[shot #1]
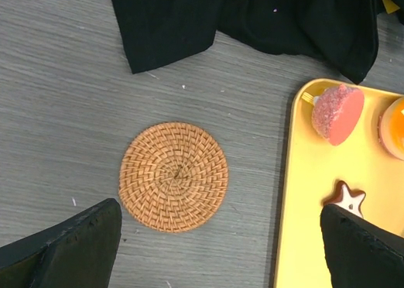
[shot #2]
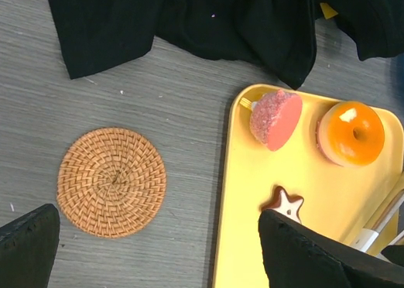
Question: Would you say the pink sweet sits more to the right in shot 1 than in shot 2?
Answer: yes

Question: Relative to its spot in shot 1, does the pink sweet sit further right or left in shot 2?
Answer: left

